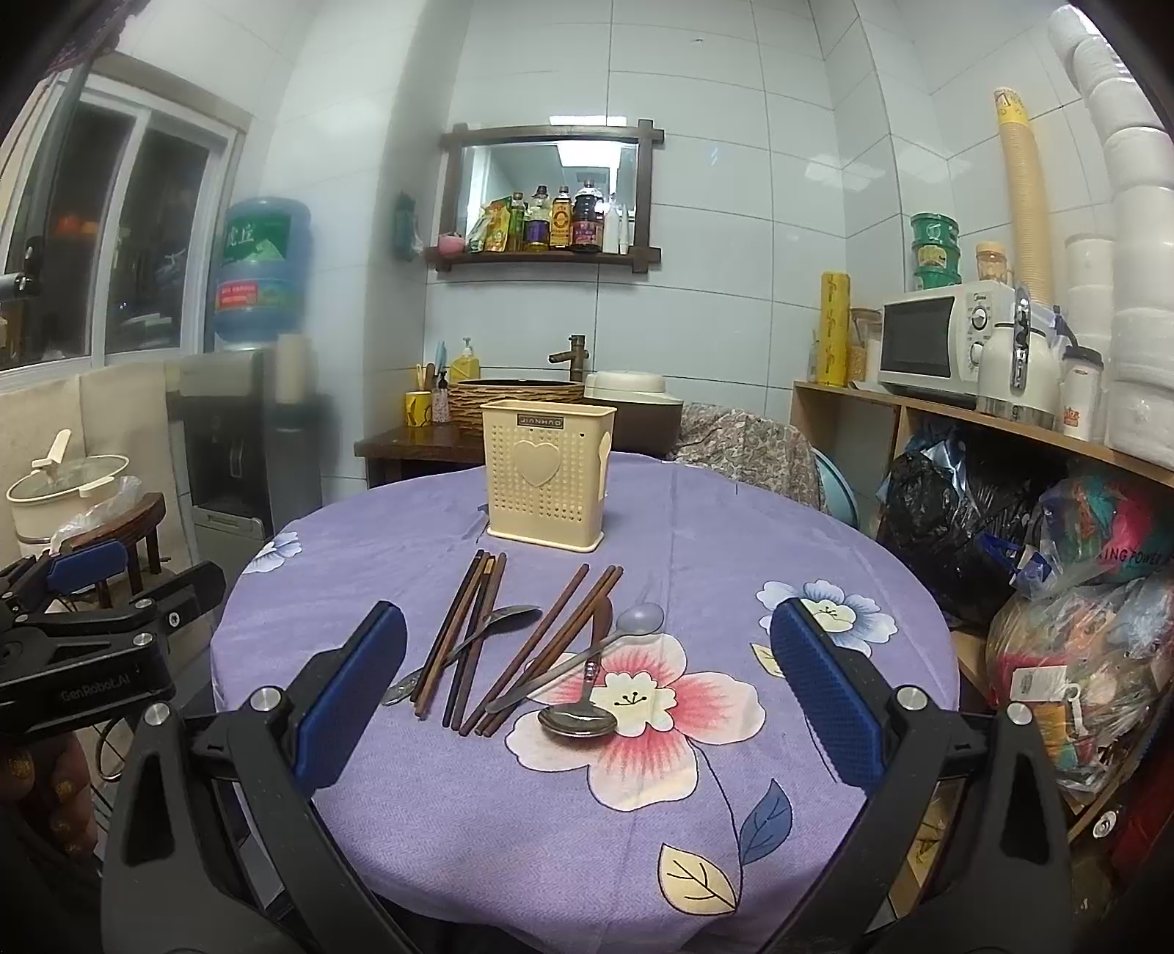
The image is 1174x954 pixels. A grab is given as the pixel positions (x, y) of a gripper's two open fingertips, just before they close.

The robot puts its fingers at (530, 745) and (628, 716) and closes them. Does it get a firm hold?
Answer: Yes

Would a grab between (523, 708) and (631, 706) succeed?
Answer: No

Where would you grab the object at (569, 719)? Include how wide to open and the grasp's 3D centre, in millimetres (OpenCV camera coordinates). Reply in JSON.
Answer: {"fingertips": [[520, 721], [633, 727]], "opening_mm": 68, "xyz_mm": [-6, 149, 239]}

